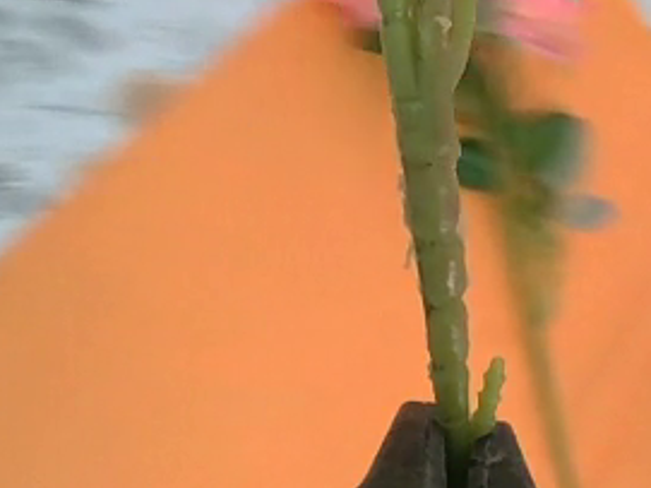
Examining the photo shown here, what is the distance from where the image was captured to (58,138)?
1.276 ft

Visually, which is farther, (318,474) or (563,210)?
(563,210)

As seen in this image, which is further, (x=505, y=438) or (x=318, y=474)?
(x=318, y=474)

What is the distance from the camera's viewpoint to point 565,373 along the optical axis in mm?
491

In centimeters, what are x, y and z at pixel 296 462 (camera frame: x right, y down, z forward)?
(-1.2, 9.6, 41.2)

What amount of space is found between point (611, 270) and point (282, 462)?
0.23 meters

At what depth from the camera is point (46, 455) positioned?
36.5 cm

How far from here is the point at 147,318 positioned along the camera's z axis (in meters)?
0.39

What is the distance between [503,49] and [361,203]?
10.1cm

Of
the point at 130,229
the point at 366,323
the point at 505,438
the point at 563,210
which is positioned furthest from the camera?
the point at 563,210

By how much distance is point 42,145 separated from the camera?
1.265 feet

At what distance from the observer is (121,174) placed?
398 millimetres

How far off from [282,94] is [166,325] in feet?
0.39

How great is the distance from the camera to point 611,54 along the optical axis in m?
0.55

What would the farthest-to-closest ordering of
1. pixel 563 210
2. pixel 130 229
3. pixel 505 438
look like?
pixel 563 210 > pixel 130 229 > pixel 505 438

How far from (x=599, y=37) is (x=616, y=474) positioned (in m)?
0.25

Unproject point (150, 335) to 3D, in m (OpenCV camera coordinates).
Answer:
(-0.070, 0.038, 0.392)

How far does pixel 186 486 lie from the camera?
388 millimetres

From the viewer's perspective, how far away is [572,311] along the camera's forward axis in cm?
50.0

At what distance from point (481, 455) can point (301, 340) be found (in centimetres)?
30.5

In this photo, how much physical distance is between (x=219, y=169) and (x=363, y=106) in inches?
3.24

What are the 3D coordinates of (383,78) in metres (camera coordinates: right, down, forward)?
(0.029, -0.080, 0.467)
